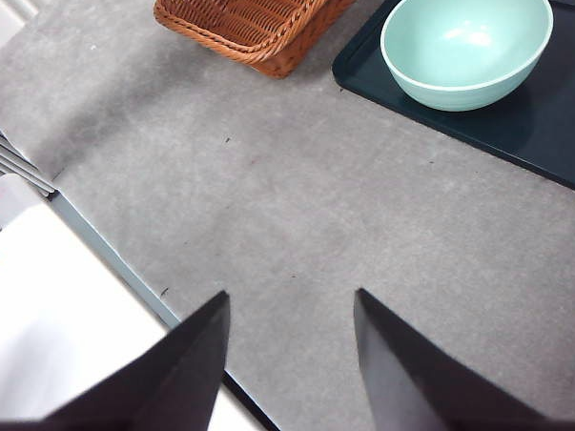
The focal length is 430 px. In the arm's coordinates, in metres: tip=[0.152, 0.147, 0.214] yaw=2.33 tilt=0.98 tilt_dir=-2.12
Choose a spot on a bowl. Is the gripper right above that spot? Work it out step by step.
Bowl: pixel (468, 38)
Where the gripper would land: (398, 396)
Error right in the picture ≈ 0.100 m
Error up in the picture ≈ 0.278 m
Picture right, in the arm's axes = (cos(yaw), sin(yaw)) = (cos(2.33), sin(2.33)) = (-0.688, 0.725)
Picture up, in the arm's axes = (-sin(yaw), cos(yaw)) = (-0.725, -0.688)
Move = error right × picture right + error up × picture up = 0.100 × (-0.688, 0.725) + 0.278 × (-0.725, -0.688) = (-0.270, -0.119) m
Goal = tip + move = (0.152, 0.147) + (-0.270, -0.119) = (-0.118, 0.028) m
Length of the move = √((-0.270)² + (-0.119)²) = 0.295 m
Lined up (within 0.02 m)? 0.295 ≥ 0.02, so no
